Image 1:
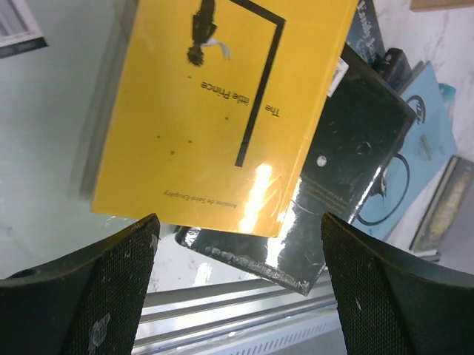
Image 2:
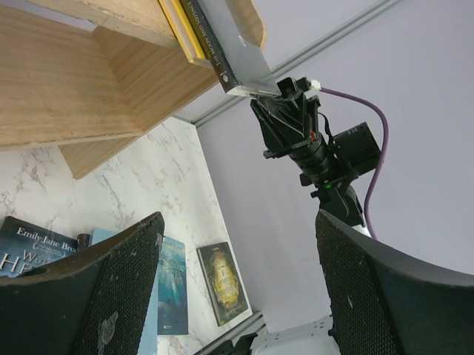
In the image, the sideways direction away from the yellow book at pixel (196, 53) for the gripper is right.
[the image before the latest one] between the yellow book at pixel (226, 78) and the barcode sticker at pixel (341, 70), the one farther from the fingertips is the barcode sticker.
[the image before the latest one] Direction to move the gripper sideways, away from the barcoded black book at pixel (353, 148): left.
